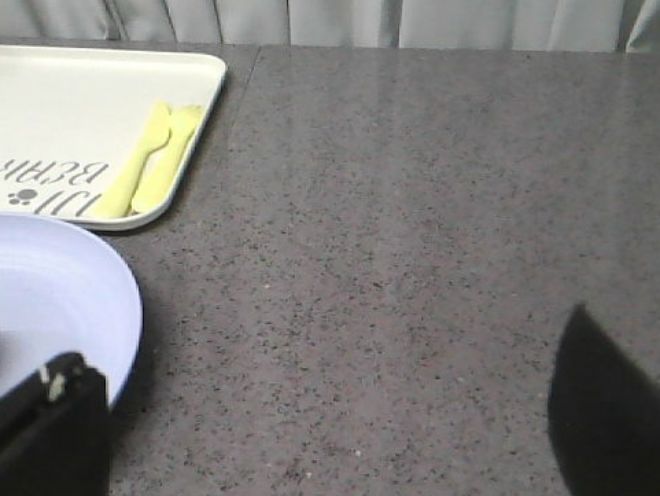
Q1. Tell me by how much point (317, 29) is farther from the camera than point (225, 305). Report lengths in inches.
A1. 11.1 in.

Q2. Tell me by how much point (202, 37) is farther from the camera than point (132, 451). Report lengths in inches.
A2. 14.5 in.

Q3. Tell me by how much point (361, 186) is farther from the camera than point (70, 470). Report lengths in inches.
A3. 15.5 in.

